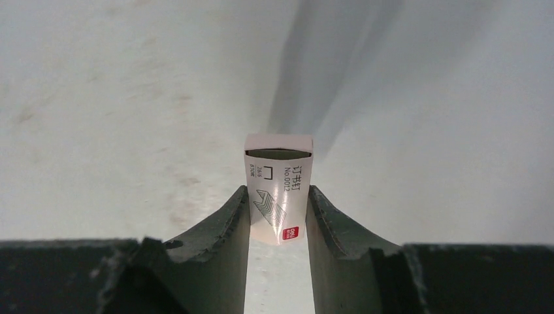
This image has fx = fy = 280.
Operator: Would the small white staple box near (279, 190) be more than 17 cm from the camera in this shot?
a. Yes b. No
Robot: b.
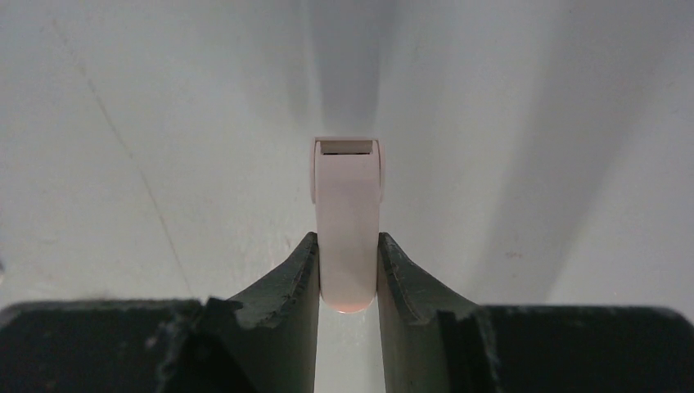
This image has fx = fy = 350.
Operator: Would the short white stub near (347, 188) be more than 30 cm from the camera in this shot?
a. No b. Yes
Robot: a.
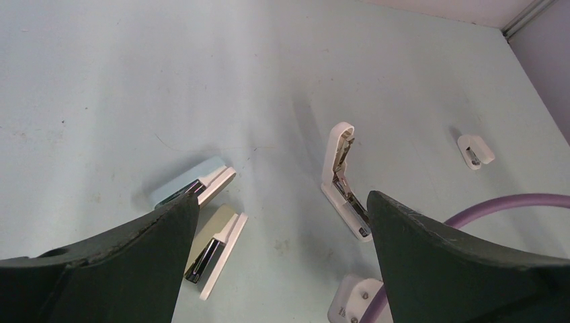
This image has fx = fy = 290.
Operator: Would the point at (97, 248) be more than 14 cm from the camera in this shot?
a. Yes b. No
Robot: b.
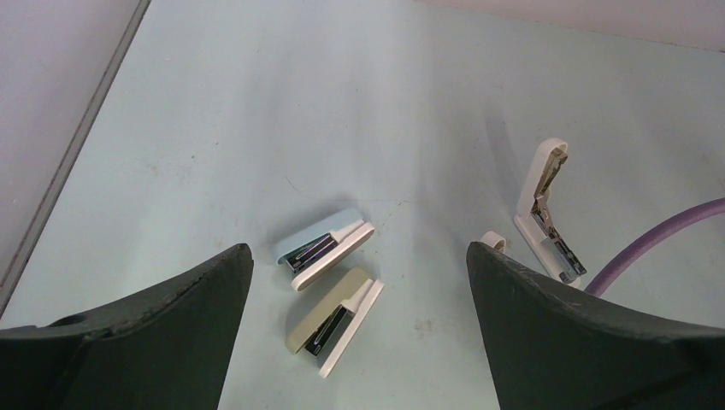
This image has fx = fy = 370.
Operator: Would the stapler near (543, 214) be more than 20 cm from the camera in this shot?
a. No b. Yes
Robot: b.
